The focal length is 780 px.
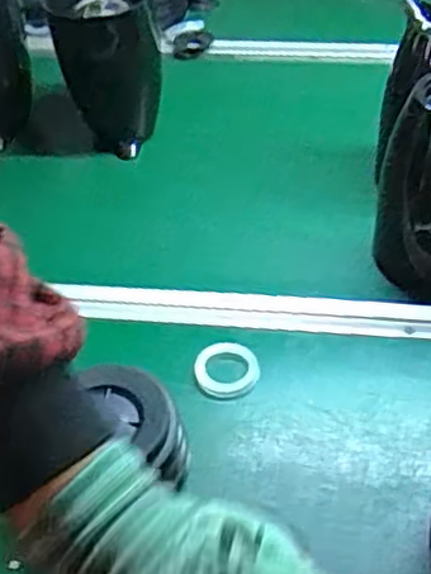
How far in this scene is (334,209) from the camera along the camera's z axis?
862mm

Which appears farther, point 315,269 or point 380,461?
point 315,269

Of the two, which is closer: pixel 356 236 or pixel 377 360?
pixel 377 360

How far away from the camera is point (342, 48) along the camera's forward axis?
1.064 m

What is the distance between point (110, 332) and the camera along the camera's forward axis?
757 millimetres

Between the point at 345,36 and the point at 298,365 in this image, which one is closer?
the point at 298,365

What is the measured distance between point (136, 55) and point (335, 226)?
304 mm

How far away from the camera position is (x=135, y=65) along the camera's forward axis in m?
0.910

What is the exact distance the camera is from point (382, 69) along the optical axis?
3.373 ft

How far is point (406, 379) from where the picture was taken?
0.683 meters

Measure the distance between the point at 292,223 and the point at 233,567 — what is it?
2.031 feet

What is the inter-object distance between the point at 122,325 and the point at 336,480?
0.866 feet

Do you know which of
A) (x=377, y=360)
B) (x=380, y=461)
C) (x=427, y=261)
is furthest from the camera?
(x=427, y=261)

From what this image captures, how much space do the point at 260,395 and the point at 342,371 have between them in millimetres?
79

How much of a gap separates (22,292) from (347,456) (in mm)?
380

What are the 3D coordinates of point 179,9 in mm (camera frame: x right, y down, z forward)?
(-51, -396, 1118)

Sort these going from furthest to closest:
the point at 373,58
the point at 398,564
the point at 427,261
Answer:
the point at 373,58, the point at 427,261, the point at 398,564

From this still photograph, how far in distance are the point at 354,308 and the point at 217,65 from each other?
51.7cm

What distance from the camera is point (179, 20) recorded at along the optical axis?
111.7 centimetres

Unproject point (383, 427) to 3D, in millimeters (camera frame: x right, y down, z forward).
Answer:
(142, 119, 649)

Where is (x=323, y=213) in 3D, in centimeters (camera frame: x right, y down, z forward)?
(12.1, -8.2, 86.6)

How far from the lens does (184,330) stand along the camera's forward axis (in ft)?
2.450

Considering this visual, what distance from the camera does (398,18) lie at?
1.120 metres
